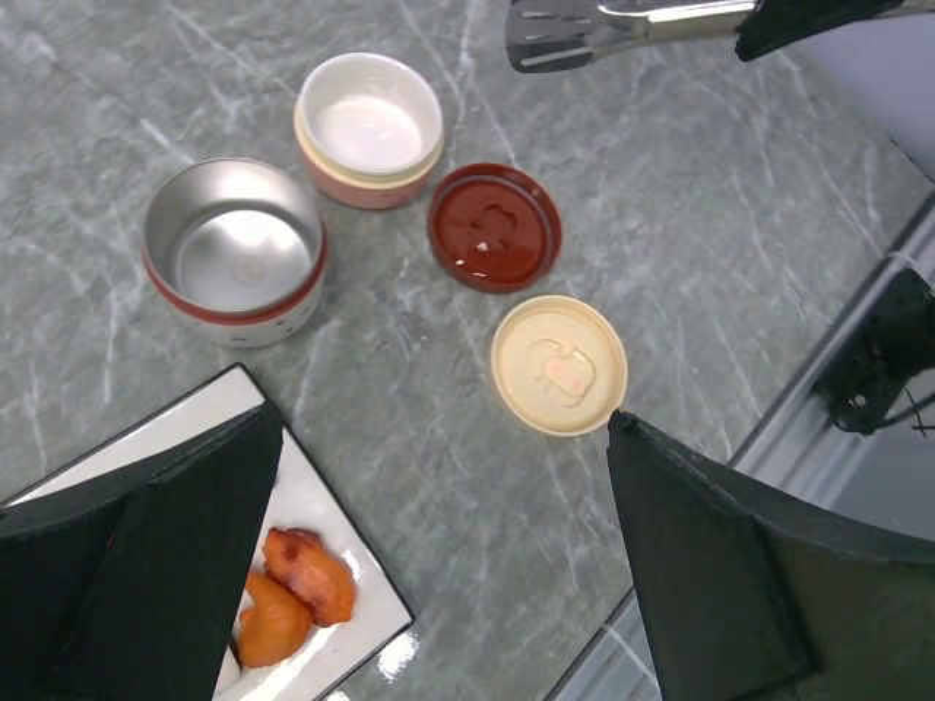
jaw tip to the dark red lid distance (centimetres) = 37.3
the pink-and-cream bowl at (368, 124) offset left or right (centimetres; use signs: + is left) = 8.1
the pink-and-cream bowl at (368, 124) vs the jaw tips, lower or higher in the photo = higher
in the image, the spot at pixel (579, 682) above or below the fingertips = below
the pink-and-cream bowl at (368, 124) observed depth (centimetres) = 48.3
